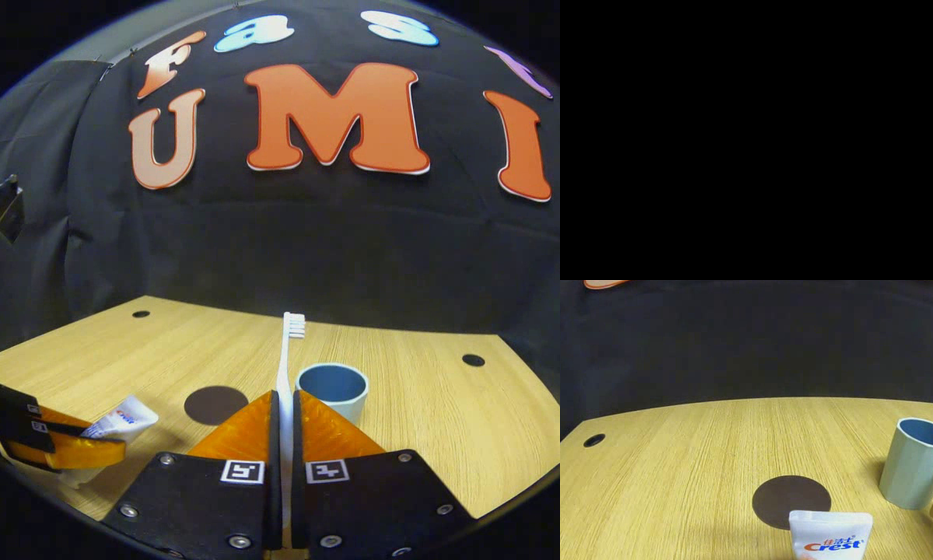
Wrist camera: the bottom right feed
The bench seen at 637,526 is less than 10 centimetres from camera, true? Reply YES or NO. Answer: NO
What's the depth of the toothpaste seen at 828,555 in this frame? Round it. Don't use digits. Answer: Eleven centimetres
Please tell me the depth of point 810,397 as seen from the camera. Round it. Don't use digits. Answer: Sixty-five centimetres
